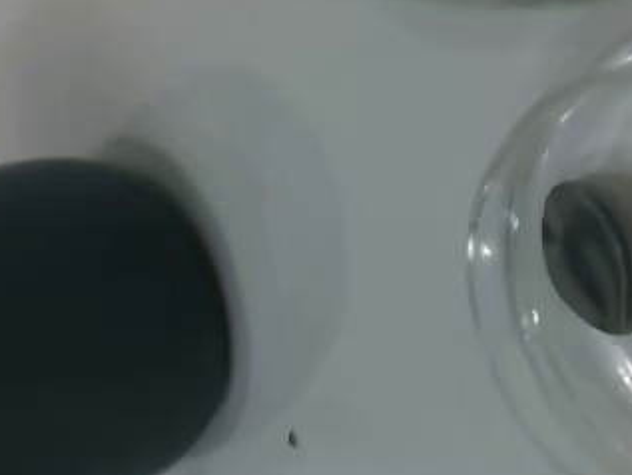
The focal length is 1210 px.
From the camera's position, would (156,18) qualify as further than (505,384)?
Yes

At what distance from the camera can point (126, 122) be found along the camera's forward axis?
1.099ft

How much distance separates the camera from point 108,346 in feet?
0.95

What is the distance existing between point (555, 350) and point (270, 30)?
10.1 cm

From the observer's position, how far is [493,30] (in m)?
0.23

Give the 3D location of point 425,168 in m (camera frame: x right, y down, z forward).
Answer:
(0.023, -0.014, 0.251)

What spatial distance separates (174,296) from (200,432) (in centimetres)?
4.2

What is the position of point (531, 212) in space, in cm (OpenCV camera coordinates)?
(4.1, -0.5, 23.2)

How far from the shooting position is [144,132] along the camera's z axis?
33.0 cm

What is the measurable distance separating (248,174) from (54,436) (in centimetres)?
7.8

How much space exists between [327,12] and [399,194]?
1.66 inches

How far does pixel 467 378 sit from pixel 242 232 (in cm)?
7.8

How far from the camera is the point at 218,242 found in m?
0.31

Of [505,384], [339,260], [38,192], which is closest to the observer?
[505,384]

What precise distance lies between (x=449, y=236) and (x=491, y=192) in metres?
0.02

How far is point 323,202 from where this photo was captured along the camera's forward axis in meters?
0.28

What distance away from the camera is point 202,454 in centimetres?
34.3

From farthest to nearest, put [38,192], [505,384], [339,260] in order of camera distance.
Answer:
[38,192] > [339,260] > [505,384]

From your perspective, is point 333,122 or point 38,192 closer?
point 333,122

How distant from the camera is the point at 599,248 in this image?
21.6cm

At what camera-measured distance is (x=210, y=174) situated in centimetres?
31.1

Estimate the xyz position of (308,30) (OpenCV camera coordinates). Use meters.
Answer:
(-0.002, -0.045, 0.270)
